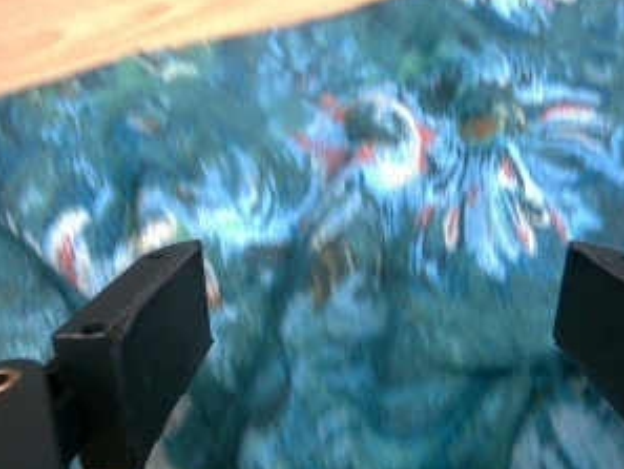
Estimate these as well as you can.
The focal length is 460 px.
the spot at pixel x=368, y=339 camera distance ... 12.4 cm.
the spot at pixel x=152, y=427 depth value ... 7.6 cm.
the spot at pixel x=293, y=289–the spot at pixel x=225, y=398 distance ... 3.4 cm.
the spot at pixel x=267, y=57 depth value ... 18.3 cm.
